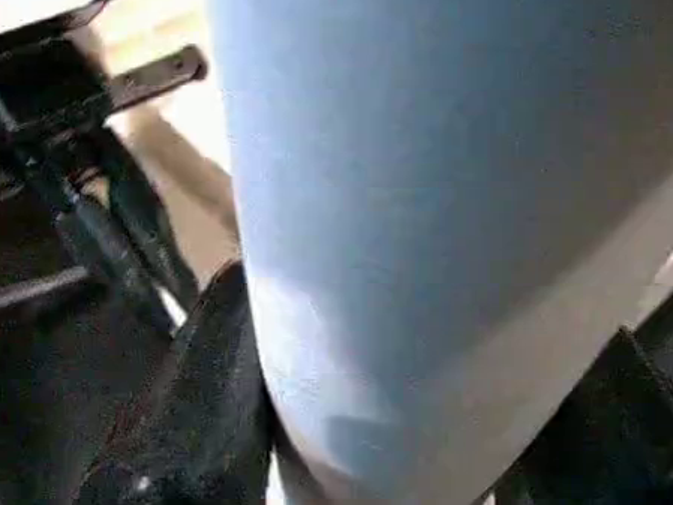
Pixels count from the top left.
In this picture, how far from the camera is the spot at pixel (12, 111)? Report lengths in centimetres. 19.9
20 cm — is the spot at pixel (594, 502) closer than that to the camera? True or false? true
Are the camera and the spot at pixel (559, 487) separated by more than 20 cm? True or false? false
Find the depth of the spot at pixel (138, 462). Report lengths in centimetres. 6.2
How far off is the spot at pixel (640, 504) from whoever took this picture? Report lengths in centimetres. 6.6
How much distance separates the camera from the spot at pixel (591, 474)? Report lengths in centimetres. 7.4
